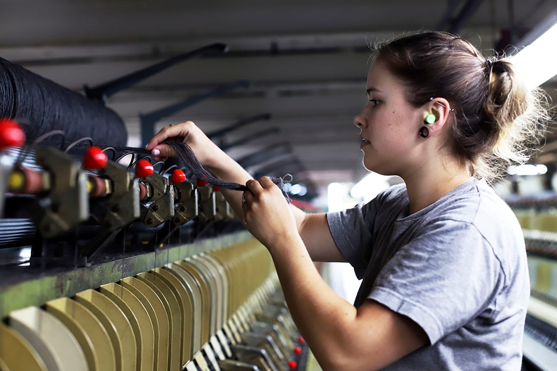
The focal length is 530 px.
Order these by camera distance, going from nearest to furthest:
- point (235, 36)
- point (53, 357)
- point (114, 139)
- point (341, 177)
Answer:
point (53, 357), point (114, 139), point (235, 36), point (341, 177)

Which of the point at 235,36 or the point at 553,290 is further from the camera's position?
the point at 553,290

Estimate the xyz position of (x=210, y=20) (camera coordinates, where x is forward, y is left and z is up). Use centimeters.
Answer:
(338, 43, 105)

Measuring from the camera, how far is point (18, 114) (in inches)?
60.4

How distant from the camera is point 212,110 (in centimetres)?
556

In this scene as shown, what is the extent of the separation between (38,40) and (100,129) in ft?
5.44

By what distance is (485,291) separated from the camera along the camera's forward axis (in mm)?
1071

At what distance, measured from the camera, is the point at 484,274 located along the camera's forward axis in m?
1.06

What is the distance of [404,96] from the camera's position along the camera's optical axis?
4.23 feet

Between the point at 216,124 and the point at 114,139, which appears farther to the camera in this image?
the point at 216,124

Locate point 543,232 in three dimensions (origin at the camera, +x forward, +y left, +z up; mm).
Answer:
(6434, -3207, -571)

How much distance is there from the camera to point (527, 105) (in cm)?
143

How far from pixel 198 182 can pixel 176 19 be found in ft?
6.94

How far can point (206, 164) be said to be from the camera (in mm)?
1617

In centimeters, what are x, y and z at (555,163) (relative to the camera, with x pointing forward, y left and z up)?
(726, -379, 30)

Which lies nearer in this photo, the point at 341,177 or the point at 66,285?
the point at 66,285

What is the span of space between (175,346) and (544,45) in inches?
63.0

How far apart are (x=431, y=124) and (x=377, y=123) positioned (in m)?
0.13

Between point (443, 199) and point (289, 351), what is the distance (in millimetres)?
2338

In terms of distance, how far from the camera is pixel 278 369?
2633 millimetres

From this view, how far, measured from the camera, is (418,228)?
3.88 ft

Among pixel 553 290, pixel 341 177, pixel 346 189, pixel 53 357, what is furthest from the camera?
pixel 346 189

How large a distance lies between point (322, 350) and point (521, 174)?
269 inches
